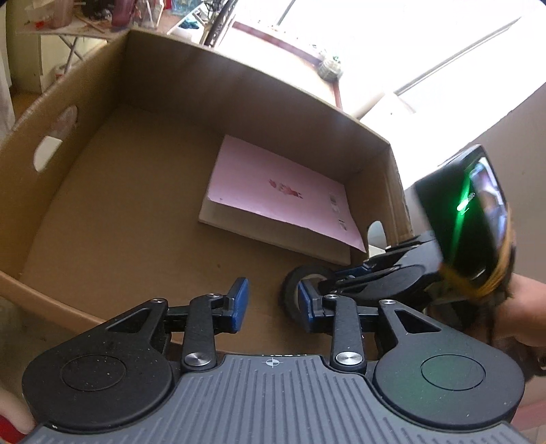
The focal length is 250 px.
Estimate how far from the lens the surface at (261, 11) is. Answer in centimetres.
about 143.6 centimetres

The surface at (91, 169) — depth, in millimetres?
about 202 millimetres

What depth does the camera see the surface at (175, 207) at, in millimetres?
about 230 millimetres

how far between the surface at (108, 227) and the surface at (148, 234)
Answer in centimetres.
about 3.9 centimetres

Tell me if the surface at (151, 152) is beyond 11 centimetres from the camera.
yes

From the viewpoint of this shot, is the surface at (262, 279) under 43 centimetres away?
yes

